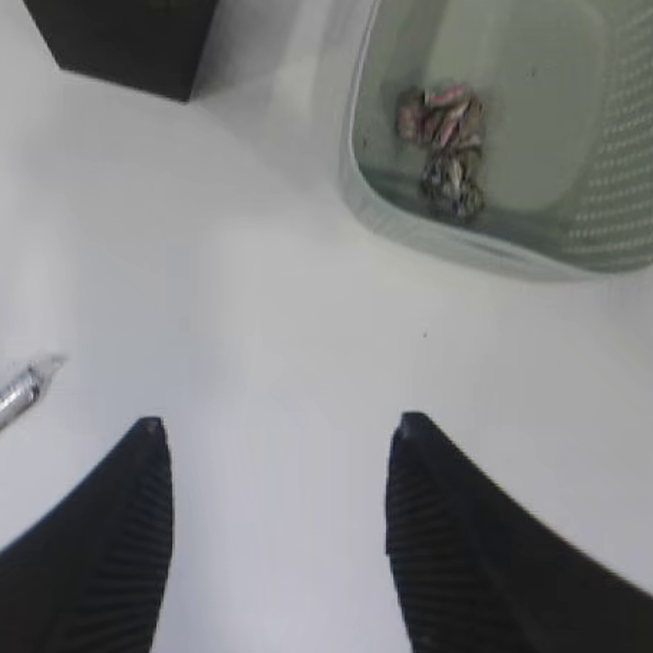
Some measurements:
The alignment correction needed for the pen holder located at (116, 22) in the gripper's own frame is 6.7 cm to the left and 5.0 cm up.
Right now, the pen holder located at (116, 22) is 25.3 cm from the gripper tips.
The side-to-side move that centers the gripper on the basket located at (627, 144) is 18.3 cm to the right.
